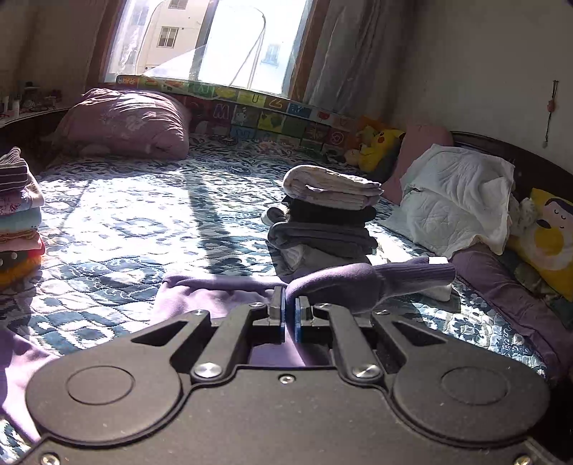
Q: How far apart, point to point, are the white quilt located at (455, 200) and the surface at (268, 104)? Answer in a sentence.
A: The vector from the white quilt located at (455, 200) to the surface at (268, 104) has a length of 1.31 m.
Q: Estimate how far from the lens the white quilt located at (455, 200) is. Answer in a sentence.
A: Measured from the camera, the white quilt located at (455, 200) is 0.89 m away.
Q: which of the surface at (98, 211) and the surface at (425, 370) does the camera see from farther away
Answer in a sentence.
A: Of the two, the surface at (98, 211) and the surface at (425, 370), the farther is the surface at (98, 211).
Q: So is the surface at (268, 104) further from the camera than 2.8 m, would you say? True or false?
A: false
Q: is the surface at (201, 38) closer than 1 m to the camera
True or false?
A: false
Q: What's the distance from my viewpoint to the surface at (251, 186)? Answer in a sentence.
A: The surface at (251, 186) has a depth from the camera of 1.05 m.
